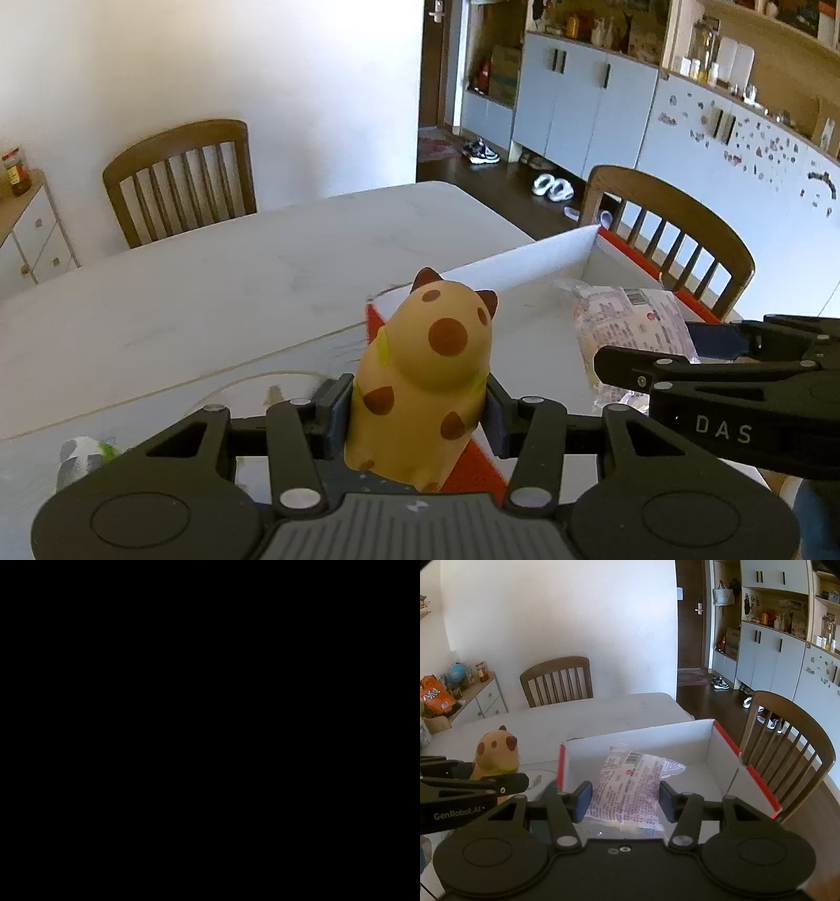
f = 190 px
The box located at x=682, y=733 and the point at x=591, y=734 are 0.256 metres apart.
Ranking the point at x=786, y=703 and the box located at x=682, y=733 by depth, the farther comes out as the point at x=786, y=703.
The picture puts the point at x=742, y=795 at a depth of 0.262 metres.
